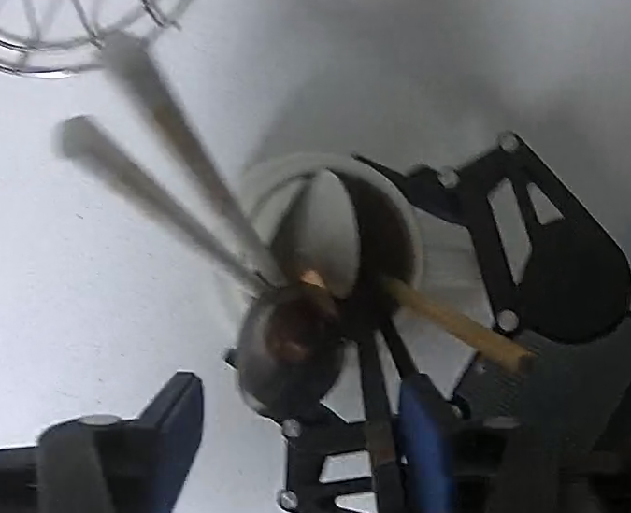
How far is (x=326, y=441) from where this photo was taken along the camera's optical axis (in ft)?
0.859

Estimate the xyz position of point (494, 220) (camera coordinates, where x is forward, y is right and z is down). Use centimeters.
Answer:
(26.5, 6.9, -1.4)

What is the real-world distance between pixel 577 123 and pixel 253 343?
0.884ft

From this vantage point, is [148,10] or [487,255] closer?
[487,255]

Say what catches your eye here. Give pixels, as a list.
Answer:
- black ladle handle [380, 398]

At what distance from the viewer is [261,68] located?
36.9cm

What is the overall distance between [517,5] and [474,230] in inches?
8.17

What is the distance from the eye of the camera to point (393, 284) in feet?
0.808

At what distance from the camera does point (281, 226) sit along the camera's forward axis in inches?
9.18

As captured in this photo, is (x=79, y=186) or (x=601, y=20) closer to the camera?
(x=79, y=186)

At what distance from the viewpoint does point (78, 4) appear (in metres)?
0.355

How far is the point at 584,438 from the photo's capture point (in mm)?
213

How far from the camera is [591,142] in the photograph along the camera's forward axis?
397 mm

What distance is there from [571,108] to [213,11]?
0.218m

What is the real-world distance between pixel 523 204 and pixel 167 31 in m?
0.218

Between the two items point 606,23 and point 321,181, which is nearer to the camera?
point 321,181

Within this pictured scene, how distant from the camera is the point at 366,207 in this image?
0.253 meters

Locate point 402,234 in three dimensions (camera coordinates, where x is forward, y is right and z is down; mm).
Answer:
(251, 31, -8)
